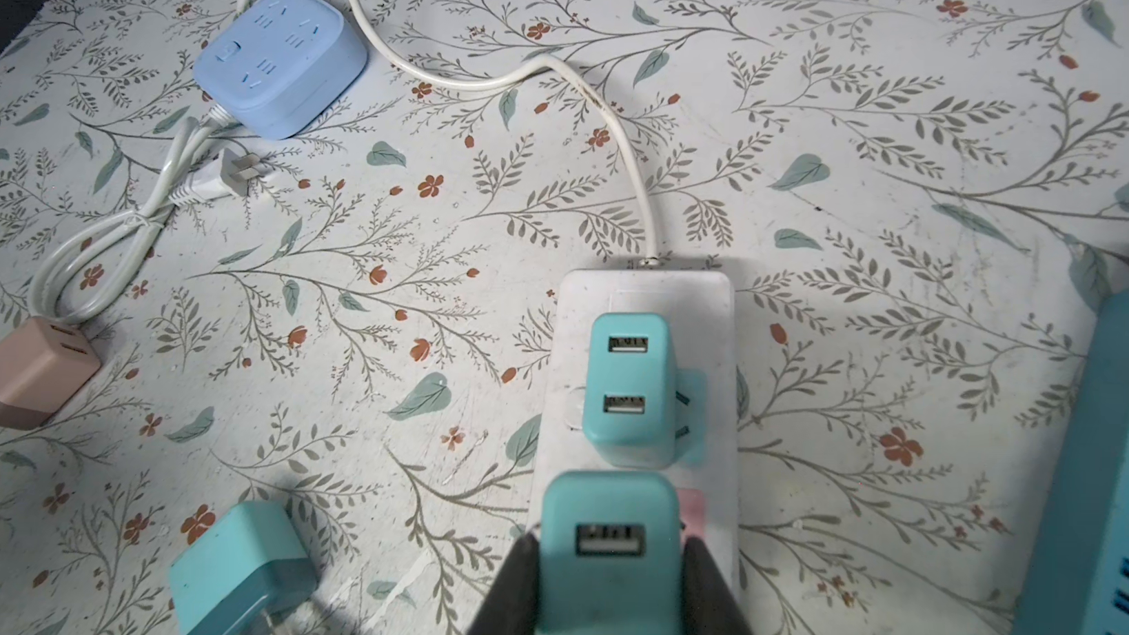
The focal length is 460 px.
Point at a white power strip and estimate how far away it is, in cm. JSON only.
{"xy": [688, 298], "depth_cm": 19.9}
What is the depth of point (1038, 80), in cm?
24.7
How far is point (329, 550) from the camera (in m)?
0.213
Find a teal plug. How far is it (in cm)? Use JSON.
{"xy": [629, 418], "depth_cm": 13.8}
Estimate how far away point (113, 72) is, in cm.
39.7
